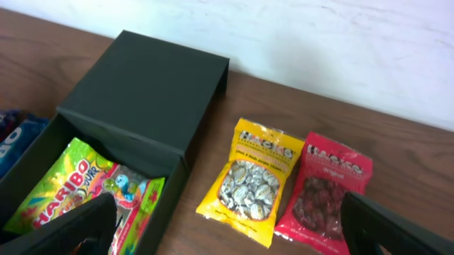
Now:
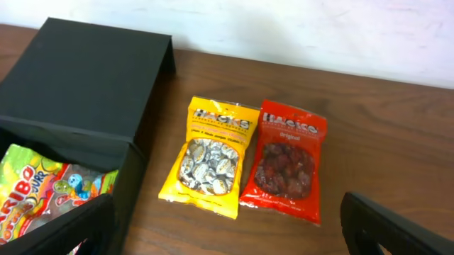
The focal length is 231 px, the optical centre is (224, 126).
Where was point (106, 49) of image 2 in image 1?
[169, 65]
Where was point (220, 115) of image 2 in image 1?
[265, 141]
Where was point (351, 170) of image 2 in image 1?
hidden
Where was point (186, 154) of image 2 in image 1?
[228, 174]
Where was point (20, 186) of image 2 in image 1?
[74, 177]
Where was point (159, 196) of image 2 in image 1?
[197, 211]
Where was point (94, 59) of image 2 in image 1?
[158, 72]
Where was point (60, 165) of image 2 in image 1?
[111, 164]
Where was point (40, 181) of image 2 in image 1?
[92, 176]
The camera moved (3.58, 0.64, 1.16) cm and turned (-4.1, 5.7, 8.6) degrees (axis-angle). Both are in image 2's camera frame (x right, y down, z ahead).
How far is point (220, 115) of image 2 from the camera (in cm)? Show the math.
In image 1: (265, 141)
Lens distortion: small
With the camera's turn undone = (265, 141) rotated by (4.1, -5.7, -8.6) degrees = (242, 120)
Disparity in x = 242 - 220 = 22 px
Pixels from centre = 242 - 224 = 18 px
Depth = (focal length * move right - pixels from centre * move ahead) / disparity = (231 * 3.58 - 18 * 1.16) / 22 = (826.98 - 20.88) / 22 = 806.1 / 22 = 36.6 cm
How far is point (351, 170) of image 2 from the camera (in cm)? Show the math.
In image 1: hidden, so can't triangulate
Estimated depth ≈ 36.2 cm
